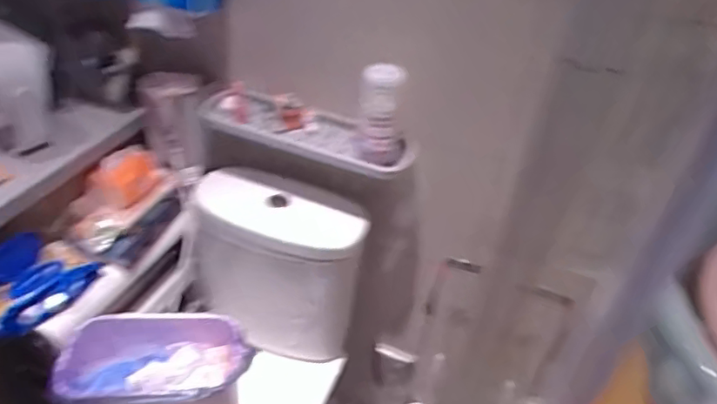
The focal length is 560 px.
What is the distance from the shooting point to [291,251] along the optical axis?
3.532 ft

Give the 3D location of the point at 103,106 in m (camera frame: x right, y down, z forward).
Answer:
(-0.558, -0.208, 1.232)

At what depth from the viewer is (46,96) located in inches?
41.42

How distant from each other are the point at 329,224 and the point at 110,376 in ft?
1.480

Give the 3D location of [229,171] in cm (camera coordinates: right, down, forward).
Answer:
(-27.7, -6.6, 120.8)

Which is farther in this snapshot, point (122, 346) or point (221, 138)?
point (221, 138)

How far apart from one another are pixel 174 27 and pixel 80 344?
1.839 ft

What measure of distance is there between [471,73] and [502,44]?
0.306 ft

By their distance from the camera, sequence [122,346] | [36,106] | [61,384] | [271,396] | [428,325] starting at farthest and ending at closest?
[428,325], [271,396], [36,106], [122,346], [61,384]

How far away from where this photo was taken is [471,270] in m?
1.173

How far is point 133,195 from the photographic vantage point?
118.8 cm

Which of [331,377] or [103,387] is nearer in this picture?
[103,387]

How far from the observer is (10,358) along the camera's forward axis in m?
1.082

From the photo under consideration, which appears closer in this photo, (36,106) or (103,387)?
(103,387)

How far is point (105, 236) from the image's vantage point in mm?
1106

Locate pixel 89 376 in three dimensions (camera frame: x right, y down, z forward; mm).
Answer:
(-409, 265, 856)

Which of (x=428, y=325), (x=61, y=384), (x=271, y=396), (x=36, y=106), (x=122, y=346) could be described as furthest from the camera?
(x=428, y=325)

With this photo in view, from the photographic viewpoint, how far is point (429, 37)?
1154 millimetres

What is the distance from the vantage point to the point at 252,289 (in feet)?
4.240

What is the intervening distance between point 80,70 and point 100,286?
0.451m

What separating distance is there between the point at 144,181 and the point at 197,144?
155 mm

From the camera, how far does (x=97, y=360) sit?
0.920m

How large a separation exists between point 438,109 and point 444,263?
37.6 centimetres
